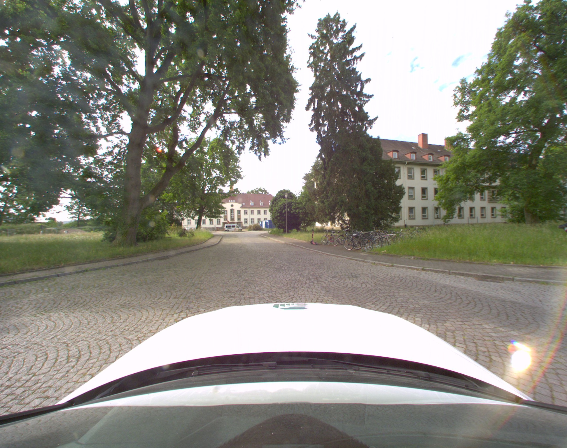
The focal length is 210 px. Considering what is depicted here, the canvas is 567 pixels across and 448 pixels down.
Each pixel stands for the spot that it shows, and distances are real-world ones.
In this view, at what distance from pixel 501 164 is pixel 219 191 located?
4194 centimetres

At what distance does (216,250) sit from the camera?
13.8 meters

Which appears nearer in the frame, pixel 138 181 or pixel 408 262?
pixel 408 262

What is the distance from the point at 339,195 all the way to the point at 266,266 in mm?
15611

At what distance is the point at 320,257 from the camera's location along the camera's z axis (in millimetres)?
10024

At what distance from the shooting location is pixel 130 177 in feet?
45.7

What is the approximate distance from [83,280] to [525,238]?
54.5 feet

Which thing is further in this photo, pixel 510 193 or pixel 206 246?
pixel 510 193

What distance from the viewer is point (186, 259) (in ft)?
34.1

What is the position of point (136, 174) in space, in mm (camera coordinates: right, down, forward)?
(-10058, -3196, 14143)

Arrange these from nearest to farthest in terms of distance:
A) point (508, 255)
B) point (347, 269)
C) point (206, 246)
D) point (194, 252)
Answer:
point (347, 269)
point (508, 255)
point (194, 252)
point (206, 246)

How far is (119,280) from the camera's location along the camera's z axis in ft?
21.0

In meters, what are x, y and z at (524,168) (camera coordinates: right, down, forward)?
(26.81, -6.10, 24.04)

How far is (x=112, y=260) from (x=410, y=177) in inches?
1637

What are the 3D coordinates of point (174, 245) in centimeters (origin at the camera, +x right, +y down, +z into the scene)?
(-855, 171, 1606)

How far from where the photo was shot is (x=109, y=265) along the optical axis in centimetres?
935

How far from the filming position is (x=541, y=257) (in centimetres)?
725

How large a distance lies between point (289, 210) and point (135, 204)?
726 inches

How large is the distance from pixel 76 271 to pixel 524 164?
129 feet

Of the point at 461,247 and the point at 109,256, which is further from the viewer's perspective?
the point at 109,256

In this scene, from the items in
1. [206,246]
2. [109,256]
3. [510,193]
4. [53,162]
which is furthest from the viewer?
[510,193]

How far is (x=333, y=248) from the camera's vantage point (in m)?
13.4

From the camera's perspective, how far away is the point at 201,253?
42.7ft
